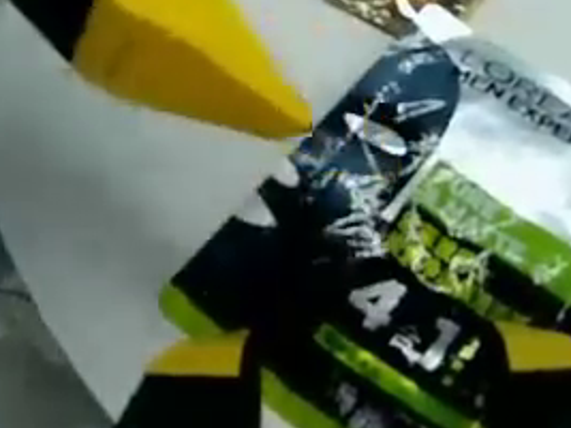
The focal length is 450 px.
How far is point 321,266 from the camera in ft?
0.457

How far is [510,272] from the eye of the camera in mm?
128

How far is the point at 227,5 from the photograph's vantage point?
2.87 inches

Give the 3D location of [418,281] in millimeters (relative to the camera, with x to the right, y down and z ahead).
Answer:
(40, 21, 132)

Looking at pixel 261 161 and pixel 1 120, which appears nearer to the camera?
pixel 261 161

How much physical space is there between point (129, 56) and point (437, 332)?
0.110 meters

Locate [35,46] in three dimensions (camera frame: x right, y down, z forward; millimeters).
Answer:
(-145, -84, 212)

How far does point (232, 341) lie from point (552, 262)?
3.96 inches

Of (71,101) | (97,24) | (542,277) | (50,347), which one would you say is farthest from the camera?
(71,101)

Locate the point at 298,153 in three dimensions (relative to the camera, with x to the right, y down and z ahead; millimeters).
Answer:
(4, -21, 156)

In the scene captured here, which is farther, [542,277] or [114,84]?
[542,277]

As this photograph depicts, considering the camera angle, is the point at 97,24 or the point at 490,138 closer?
the point at 97,24

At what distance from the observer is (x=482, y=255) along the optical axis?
13.2cm

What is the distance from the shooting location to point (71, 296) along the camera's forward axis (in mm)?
152

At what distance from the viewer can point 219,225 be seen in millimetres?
153

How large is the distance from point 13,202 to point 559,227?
0.707ft

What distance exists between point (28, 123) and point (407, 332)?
7.36 inches

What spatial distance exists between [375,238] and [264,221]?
37 mm

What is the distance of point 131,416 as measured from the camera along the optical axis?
7.8 cm

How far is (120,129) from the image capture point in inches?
6.99

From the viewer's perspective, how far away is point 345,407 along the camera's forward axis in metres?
0.123

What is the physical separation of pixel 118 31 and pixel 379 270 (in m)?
0.102

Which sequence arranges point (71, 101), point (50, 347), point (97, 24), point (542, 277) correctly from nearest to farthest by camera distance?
point (97, 24), point (542, 277), point (50, 347), point (71, 101)
